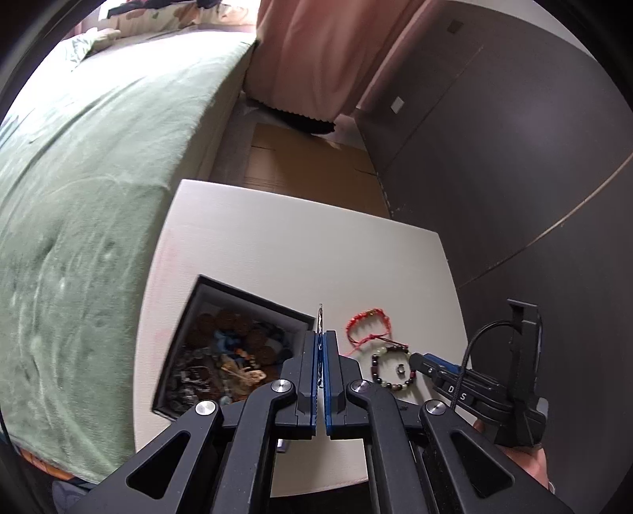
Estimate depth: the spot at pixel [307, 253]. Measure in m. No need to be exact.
0.30 m
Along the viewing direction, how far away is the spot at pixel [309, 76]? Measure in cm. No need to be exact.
91 cm
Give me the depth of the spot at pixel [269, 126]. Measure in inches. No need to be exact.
44 in
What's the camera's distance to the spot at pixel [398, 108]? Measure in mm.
1039 mm
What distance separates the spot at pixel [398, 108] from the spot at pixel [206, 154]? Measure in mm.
1057 mm
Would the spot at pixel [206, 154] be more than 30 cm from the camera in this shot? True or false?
true
